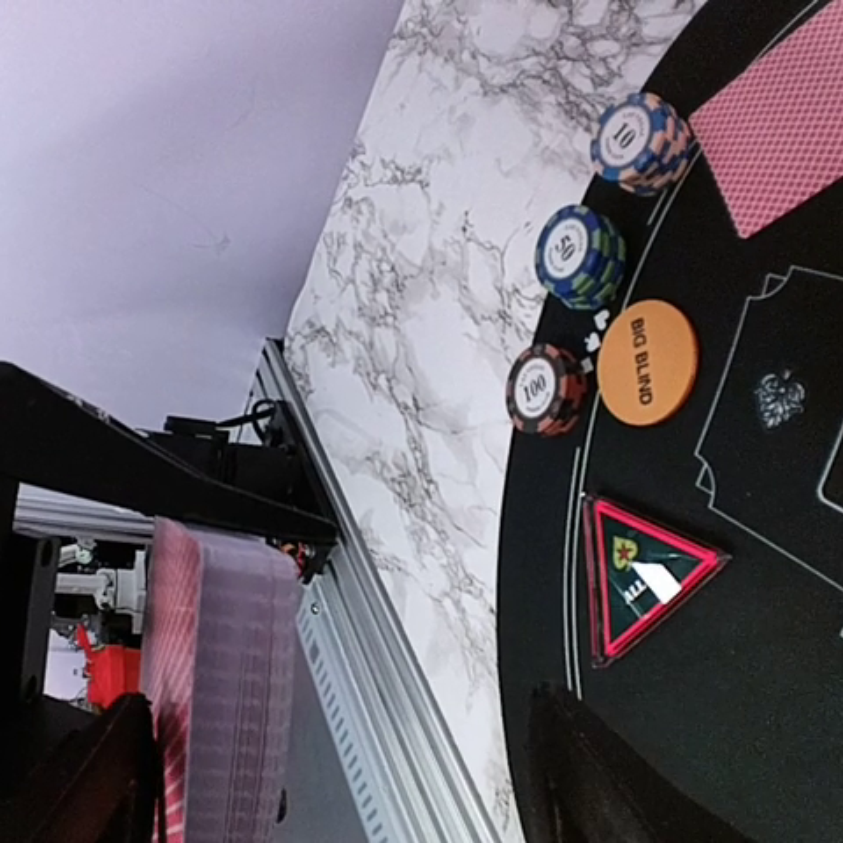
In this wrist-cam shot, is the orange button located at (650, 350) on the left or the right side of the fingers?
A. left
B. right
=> B
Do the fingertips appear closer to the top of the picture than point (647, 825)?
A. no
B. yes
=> B
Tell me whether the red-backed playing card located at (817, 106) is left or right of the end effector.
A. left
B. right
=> B
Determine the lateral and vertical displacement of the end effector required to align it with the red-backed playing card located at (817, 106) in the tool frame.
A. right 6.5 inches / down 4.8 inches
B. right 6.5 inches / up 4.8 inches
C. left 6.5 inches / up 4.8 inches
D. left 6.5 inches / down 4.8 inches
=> B
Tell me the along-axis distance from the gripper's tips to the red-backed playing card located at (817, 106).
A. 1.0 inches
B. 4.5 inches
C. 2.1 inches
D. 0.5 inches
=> B
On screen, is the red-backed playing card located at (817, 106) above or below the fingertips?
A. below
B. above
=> B
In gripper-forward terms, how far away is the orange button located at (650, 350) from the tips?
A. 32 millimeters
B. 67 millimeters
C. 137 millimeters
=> C
